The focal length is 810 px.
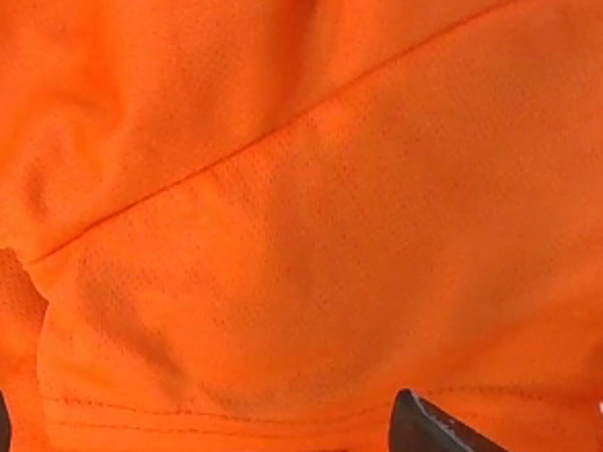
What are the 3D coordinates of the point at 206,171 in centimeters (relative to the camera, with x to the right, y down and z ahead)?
(-2.2, -1.2, 18.8)

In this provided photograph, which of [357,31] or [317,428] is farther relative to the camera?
[317,428]

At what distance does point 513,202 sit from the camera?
0.20 m

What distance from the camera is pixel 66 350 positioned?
0.631 ft

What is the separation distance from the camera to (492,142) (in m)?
0.20

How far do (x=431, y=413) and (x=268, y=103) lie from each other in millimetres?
85

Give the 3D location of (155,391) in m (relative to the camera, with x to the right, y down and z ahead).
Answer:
(-0.037, 0.042, 0.199)

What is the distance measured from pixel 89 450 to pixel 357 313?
0.08 metres

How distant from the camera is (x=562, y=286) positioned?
0.21m

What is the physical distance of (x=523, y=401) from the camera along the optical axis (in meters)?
0.22

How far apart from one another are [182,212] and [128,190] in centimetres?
1.4

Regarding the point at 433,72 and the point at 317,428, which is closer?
the point at 433,72

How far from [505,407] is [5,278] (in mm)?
139

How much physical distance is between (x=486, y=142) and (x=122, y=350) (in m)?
0.10

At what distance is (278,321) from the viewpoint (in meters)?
0.20

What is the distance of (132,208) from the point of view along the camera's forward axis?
0.617 ft

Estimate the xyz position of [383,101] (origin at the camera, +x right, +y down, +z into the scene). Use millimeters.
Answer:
(19, -28, 194)

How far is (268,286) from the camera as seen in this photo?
0.647 ft

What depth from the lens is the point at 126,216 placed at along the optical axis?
0.19 meters
